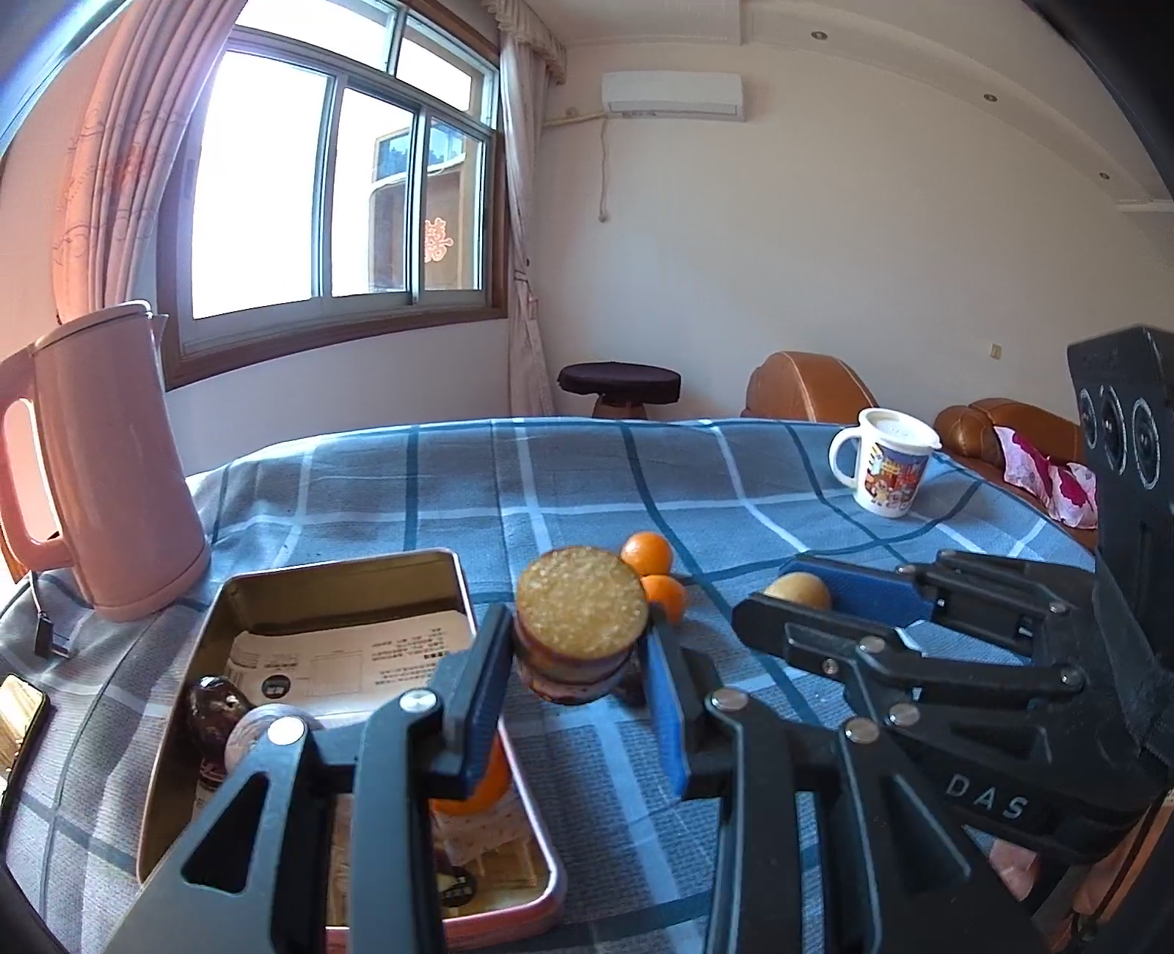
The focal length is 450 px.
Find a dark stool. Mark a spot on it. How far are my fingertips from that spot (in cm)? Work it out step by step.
Where the fingertips would meet: at (573, 618), depth ≈ 13.1 cm
Dark stool: at (625, 385), depth ≈ 201.5 cm
Forward = object depth − fingertip depth = 201.5 − 13.1 = 188.4 cm
Right of the fingertips ≈ 23.9 cm
Down from the fingertips ≈ -57.2 cm
Distance = √(forward² + right² + down²) = √(188.4² + 23.9² + (-57.2)²) = 198.3 cm
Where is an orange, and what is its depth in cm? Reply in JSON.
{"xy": [662, 584], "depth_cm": 25.6}
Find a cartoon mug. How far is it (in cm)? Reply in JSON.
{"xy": [899, 445], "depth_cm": 36.4}
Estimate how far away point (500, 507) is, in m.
0.38
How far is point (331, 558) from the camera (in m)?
0.31
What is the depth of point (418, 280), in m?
1.62
